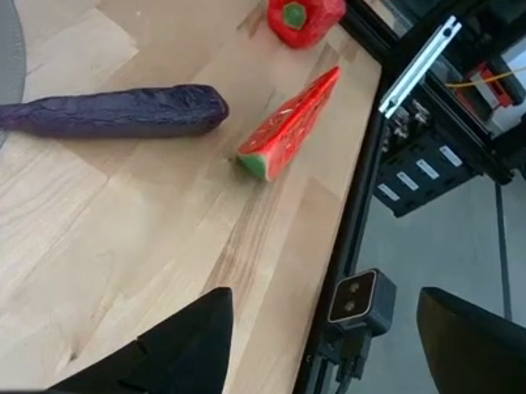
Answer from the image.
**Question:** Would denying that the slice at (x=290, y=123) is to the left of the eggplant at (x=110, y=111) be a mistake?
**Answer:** no

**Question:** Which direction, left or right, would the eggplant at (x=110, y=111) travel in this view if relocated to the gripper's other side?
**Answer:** right

